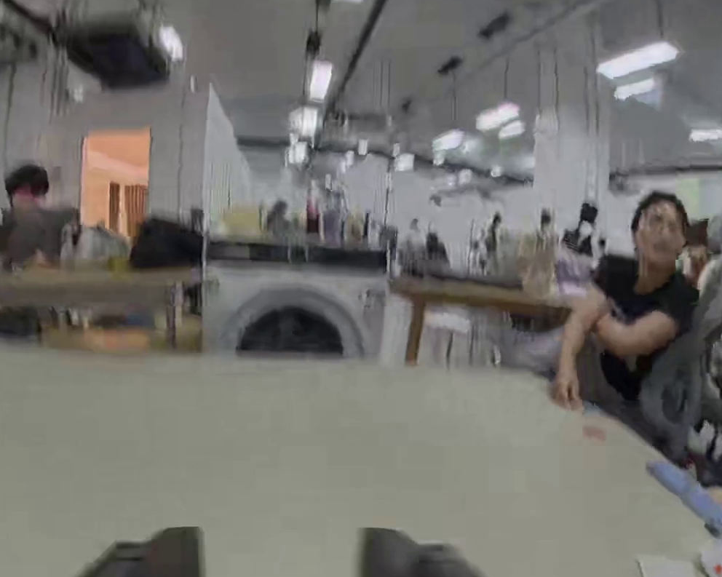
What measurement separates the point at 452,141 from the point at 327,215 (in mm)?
8102

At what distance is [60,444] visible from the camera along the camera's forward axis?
1.369ft

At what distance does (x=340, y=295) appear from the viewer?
51.18 inches

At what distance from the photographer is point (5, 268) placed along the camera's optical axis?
3.644 ft

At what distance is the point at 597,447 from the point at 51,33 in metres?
6.647

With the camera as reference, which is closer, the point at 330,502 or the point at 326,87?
the point at 330,502

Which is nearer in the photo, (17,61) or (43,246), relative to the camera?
(43,246)

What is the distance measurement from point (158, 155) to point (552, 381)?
6041mm

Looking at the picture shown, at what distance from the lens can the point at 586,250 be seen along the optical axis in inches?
149.28

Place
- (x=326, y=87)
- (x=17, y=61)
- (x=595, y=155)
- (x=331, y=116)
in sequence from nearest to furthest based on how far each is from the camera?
(x=17, y=61) < (x=595, y=155) < (x=326, y=87) < (x=331, y=116)

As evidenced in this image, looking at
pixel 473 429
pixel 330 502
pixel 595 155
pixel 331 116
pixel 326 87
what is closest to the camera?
pixel 330 502

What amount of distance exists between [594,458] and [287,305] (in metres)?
0.960

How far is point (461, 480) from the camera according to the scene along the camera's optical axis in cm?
49.8

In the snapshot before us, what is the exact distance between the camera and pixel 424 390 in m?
0.865

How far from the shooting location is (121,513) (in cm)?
32.3

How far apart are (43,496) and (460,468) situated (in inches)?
20.83

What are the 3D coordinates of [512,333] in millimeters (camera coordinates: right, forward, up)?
(1713, 4487, -457)

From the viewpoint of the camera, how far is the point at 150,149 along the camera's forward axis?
541.9 cm

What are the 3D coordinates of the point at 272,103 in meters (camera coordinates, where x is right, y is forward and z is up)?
(-1.596, 7.660, 3.714)

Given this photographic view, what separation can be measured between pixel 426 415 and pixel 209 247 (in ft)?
2.734

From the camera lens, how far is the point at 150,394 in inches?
25.82

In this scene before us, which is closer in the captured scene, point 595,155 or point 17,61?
point 17,61

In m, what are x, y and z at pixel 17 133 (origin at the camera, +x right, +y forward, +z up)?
(-4.619, 4.231, 2.454)
